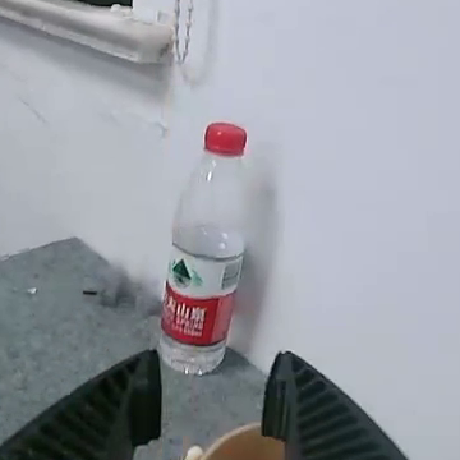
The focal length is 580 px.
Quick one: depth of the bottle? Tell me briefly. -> Roughly 18.1 inches from the viewpoint.
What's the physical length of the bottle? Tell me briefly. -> close to 8.7 inches
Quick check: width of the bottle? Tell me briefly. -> Something like 2.3 inches.
